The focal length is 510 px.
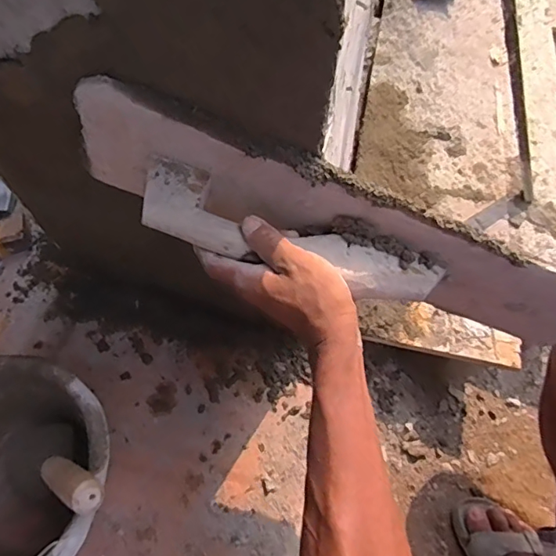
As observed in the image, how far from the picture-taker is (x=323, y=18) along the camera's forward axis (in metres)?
0.276

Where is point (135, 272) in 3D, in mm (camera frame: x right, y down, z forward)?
(-206, -9, 706)

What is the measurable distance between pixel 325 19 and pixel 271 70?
55mm

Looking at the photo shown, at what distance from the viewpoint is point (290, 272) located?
38.2 centimetres

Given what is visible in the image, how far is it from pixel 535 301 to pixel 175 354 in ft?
1.540

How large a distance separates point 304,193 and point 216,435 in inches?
16.10

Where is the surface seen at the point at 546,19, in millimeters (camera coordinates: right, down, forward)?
(565, -552, 1108)

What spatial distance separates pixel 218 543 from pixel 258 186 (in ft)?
1.512

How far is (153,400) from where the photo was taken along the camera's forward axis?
27.68 inches

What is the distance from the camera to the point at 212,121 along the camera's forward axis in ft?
1.211

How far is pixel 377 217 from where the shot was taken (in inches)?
16.03

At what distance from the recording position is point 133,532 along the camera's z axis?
63.6cm

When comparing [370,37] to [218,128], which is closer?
[218,128]

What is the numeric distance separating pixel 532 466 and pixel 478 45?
0.779 meters

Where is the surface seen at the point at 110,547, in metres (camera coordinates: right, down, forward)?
(-0.210, 0.332, 0.627)

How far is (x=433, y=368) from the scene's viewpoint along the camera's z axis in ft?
2.630

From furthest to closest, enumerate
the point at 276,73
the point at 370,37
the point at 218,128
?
1. the point at 370,37
2. the point at 218,128
3. the point at 276,73

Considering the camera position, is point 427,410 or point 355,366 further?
point 427,410

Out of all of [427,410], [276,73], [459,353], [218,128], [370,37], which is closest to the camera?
[276,73]

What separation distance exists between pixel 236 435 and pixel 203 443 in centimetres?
4.4

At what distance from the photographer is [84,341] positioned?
0.728 m

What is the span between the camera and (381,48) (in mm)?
995
